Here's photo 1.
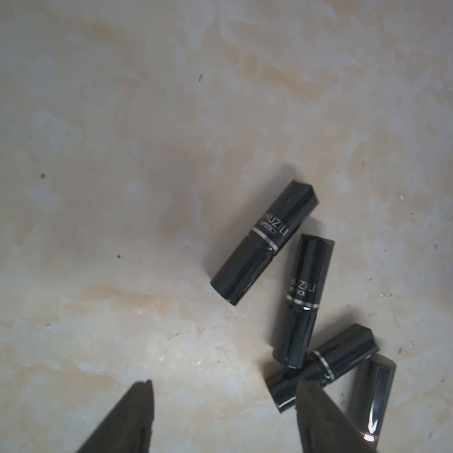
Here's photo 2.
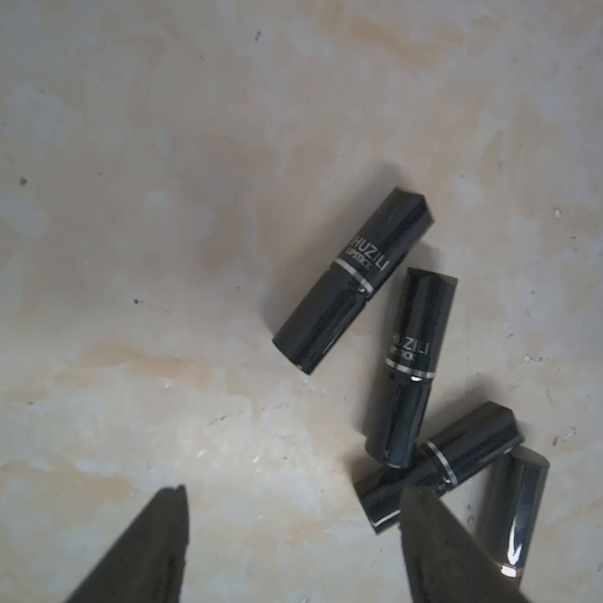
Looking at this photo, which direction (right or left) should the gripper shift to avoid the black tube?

left

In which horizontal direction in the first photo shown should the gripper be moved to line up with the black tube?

right

